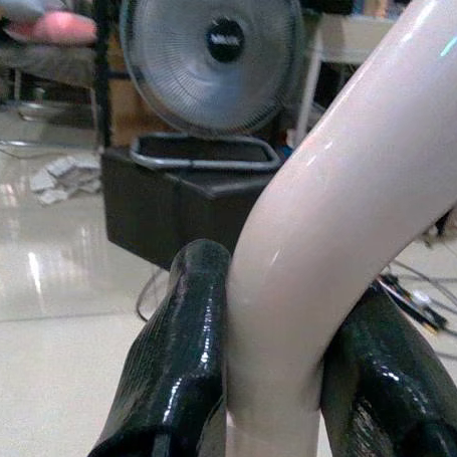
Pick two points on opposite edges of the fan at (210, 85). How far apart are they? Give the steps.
True span: about 39.2 cm
Edges: (135, 85), (294, 85)
Span in pixels = 294 - 135 = 159 px
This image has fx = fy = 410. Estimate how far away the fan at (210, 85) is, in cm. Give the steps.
Distance from the camera = focal length * true span / span in pixels = 410 * 39.2 / 159 = 101.1 cm
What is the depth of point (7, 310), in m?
0.95
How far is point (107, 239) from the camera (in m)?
1.22
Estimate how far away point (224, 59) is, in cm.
93.0
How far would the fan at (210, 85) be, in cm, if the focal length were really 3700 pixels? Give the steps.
Distance from the camera = focal length * true span / span in pixels = 3700 * 39.2 / 159 = 912.2 cm
